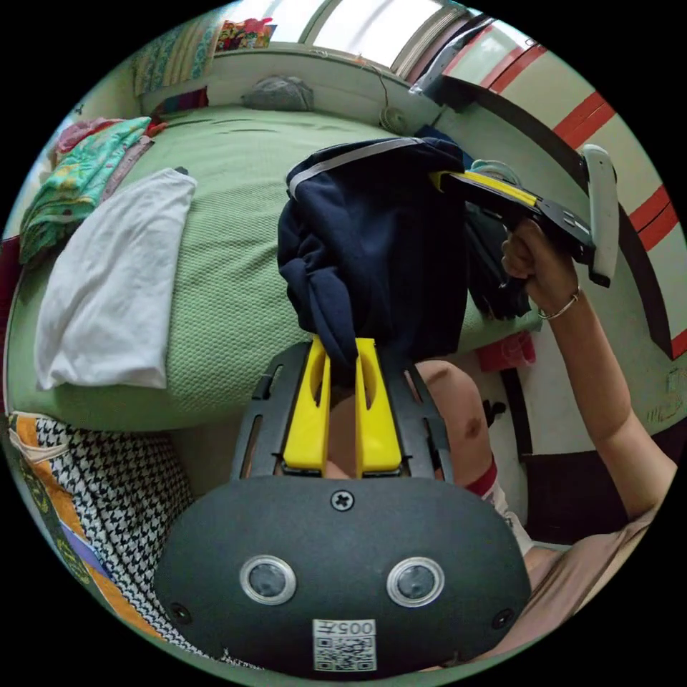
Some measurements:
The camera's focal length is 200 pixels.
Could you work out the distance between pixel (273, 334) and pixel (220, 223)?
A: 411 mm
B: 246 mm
B: 246 mm
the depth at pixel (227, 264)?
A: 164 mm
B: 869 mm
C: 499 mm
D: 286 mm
D: 286 mm
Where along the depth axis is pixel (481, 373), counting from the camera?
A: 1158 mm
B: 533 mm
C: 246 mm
A: 1158 mm
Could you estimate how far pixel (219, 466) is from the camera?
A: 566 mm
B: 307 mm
A: 566 mm
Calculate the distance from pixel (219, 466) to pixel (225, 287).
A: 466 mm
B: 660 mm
B: 660 mm
